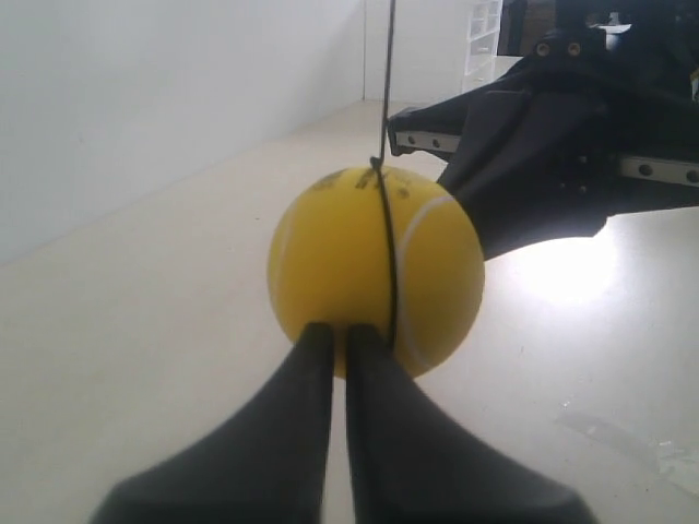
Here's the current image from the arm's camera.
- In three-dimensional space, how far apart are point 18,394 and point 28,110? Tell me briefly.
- Somewhere around 30.8 cm.
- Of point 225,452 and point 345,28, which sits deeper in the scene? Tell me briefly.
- Probably point 345,28.
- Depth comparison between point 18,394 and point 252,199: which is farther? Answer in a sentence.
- I think point 252,199.
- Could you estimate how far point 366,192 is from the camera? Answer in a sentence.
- Its depth is about 13.6 cm.
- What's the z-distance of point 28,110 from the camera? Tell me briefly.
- Somewhere near 55.8 cm.
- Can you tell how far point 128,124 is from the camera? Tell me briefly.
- Roughly 67.3 cm from the viewpoint.
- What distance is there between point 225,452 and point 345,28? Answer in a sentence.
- I'd say 113.6 cm.
